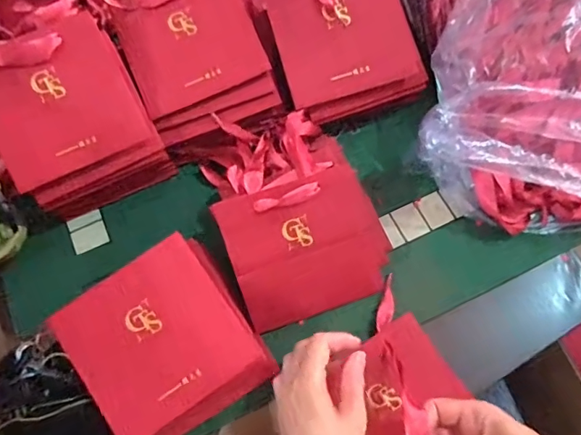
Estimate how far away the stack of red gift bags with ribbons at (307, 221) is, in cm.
49.0
